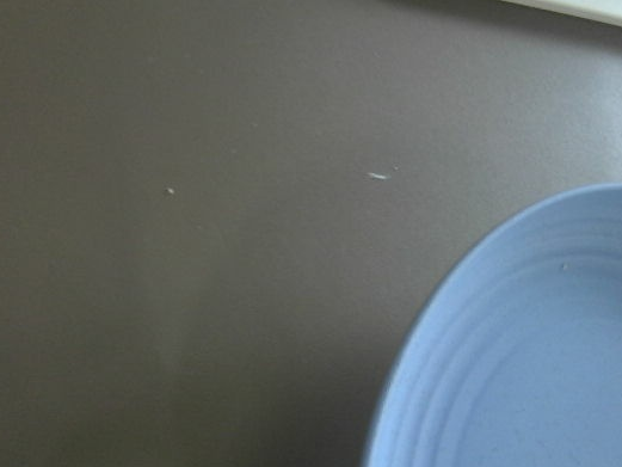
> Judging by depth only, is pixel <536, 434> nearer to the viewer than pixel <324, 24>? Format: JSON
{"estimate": true}
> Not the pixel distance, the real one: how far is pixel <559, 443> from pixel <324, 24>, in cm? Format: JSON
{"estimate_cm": 19.6}
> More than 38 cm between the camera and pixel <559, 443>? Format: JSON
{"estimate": false}
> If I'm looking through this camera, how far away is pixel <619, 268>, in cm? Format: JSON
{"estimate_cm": 20.2}
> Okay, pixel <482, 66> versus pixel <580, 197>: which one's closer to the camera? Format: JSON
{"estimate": "pixel <580, 197>"}
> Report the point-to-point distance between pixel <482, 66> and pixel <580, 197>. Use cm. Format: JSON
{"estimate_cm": 12.4}
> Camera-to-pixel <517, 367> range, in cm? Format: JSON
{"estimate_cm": 18.9}
